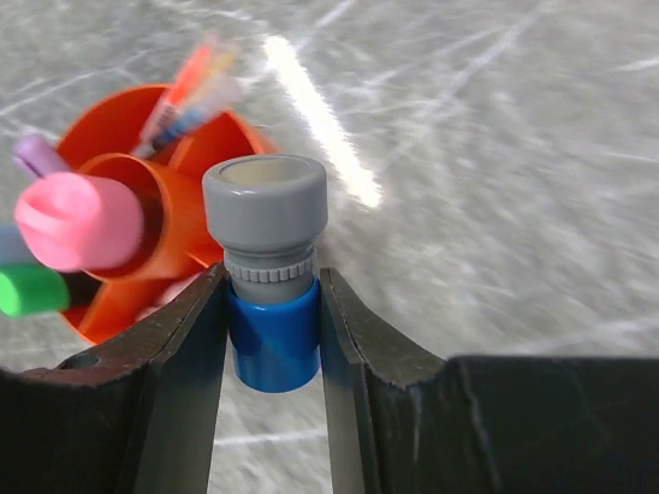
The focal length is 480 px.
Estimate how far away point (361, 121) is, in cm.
32.6
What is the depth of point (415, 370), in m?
0.070
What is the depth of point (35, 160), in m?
0.249
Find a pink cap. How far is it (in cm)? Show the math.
Position in the image: (82, 222)
Opposite edges: (16, 221), (143, 221)
Apparent span = 143 - 16 = 127 px
True span ≈ 5.1 cm
Distance = focal length · true span / apparent span = 480 · 5.1 / 127 = 19.3 cm
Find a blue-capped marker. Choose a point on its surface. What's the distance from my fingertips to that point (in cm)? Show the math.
Where the fingertips would meet: pixel (273, 276), depth ≈ 14.9 cm
Blue-capped marker: pixel (263, 201), depth ≈ 11.2 cm
Forward = object depth - fingertip depth = 11.2 - 14.9 = -3.7 cm
Right of the fingertips ≈ -0.1 cm
Down from the fingertips ≈ -2.2 cm
Distance = √(forward² + right² + down²) = √((-3.7)² + (-0.1)² + (-2.2)²) = 4.3 cm
